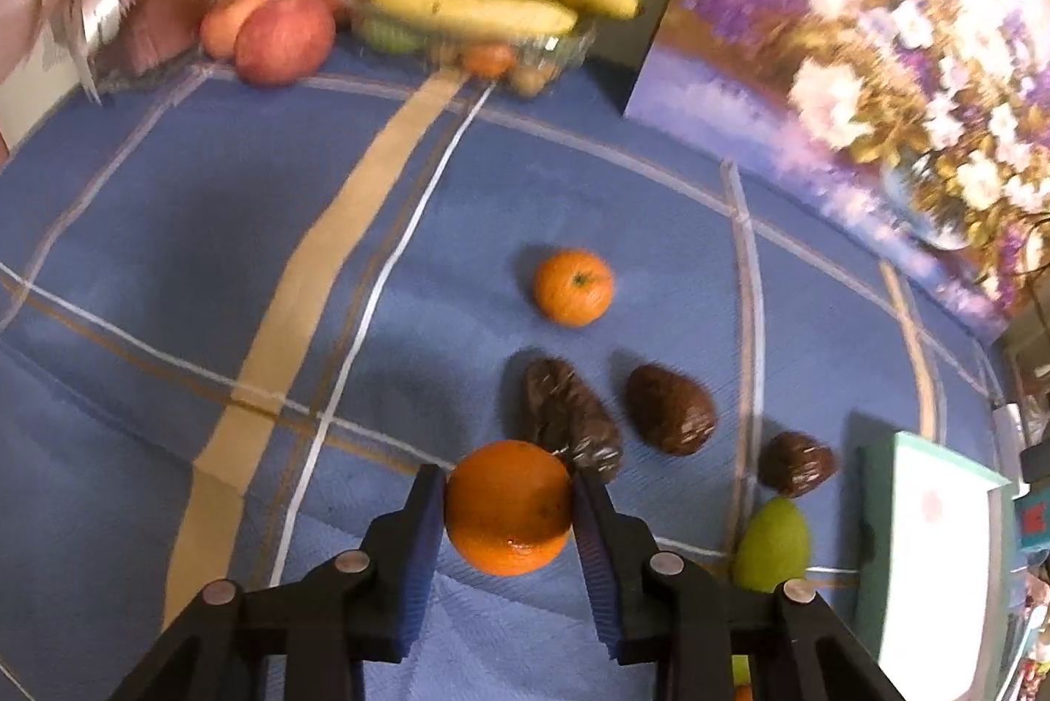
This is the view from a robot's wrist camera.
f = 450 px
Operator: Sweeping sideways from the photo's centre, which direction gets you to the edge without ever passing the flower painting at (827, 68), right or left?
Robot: left
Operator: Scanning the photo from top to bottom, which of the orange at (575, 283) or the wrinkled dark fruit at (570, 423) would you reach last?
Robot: the wrinkled dark fruit
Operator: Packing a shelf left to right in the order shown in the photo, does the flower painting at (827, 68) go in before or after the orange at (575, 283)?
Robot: after
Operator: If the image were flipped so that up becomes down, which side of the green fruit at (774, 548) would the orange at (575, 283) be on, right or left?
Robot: left
